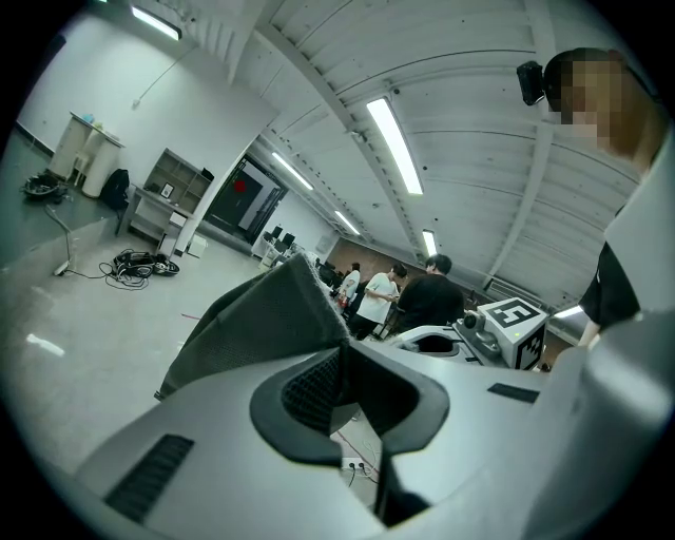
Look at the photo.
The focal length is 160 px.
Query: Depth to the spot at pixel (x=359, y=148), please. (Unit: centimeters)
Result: 191.3 centimeters
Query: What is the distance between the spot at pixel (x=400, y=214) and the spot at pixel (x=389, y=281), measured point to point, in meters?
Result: 1.824 meters
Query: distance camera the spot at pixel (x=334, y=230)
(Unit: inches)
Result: 213.1 inches
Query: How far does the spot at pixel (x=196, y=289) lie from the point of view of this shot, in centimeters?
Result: 163.2 centimeters
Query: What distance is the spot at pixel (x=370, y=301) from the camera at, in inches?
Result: 83.3 inches
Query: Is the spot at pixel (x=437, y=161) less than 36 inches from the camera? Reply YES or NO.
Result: NO
